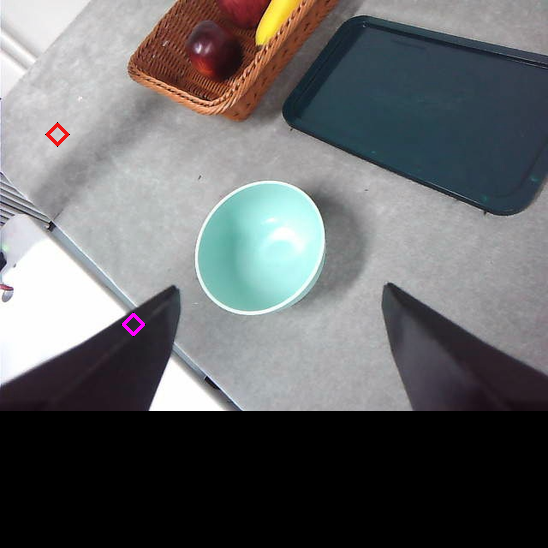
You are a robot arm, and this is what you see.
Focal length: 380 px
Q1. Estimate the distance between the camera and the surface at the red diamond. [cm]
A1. 58.9 centimeters

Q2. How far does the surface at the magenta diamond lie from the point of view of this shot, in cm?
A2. 9.5 centimeters

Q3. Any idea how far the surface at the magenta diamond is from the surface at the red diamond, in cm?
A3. 59.5 centimeters

